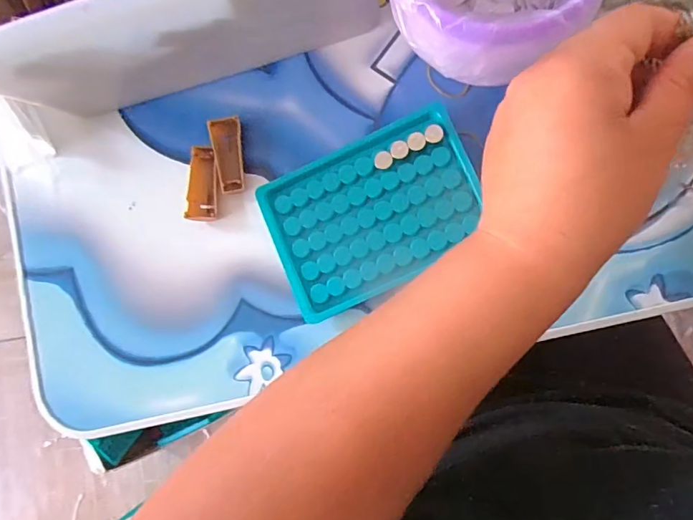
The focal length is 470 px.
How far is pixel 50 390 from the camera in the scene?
1.149 ft

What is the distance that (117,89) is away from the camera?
337 millimetres

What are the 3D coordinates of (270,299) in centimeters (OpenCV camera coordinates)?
(-4.8, 2.5, 31.0)

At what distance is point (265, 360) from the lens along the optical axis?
1.027 feet

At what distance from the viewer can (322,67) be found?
1.056 ft

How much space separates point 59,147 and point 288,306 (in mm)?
210

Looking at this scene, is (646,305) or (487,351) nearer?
(487,351)

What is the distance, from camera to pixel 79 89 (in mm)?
327

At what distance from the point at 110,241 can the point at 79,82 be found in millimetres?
105

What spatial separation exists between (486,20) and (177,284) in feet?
0.815

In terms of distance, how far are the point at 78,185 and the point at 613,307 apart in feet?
1.199

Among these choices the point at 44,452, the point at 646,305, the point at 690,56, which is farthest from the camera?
the point at 44,452

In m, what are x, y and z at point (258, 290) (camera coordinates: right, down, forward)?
(-0.057, 0.020, 0.315)

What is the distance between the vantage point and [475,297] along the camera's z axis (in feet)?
0.611

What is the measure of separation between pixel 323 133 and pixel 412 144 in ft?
0.209

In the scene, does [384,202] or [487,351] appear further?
[384,202]

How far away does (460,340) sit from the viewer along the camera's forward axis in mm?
185

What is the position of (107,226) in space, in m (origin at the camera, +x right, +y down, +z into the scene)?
(-0.166, -0.023, 0.346)

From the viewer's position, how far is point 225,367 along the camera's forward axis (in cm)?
31.7

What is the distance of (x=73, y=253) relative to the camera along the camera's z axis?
34.8cm

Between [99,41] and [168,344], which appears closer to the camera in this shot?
[99,41]

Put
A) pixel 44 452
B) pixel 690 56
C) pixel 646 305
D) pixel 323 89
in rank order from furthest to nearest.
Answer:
pixel 44 452 > pixel 323 89 > pixel 646 305 > pixel 690 56

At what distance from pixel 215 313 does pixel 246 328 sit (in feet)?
0.078
